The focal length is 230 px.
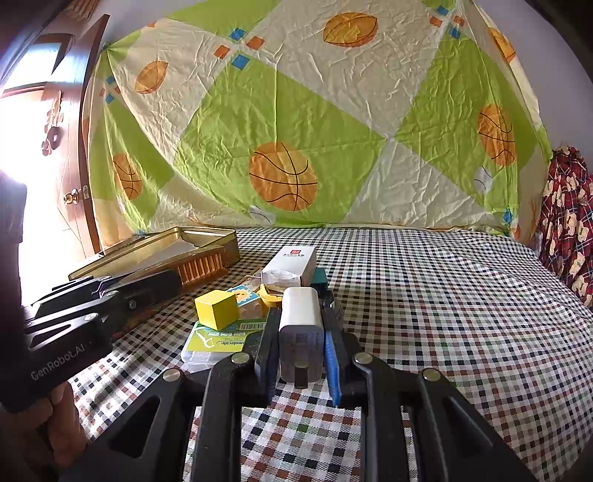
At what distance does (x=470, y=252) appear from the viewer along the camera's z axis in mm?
348

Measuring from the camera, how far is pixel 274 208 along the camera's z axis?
0.521m

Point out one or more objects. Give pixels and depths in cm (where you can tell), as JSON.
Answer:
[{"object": "green-labelled flat case", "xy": [219, 342], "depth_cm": 16.8}, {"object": "tin", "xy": [208, 237]}, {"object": "white charger plug", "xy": [301, 329], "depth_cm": 9.7}, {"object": "yellow cube", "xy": [217, 309], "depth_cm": 17.5}, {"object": "white box", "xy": [292, 263], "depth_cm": 23.0}]

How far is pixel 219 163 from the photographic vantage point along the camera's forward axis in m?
0.490

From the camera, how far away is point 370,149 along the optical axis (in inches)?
16.87

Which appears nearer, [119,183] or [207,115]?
[207,115]

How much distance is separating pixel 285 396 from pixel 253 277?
0.572 feet

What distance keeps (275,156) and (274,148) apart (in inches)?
0.77

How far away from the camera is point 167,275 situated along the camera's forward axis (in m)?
0.125

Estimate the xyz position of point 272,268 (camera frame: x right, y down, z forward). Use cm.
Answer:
(-2.5, 1.3, 22.0)

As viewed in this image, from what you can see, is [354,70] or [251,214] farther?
[251,214]

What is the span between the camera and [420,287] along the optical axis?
269mm

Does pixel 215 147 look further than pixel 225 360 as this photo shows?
Yes

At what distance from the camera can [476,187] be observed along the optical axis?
401mm

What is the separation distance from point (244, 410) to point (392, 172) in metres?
0.483

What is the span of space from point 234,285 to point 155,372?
0.171 metres

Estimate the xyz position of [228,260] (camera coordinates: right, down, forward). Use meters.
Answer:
(-0.117, 0.008, 0.365)

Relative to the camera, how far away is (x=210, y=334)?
178mm
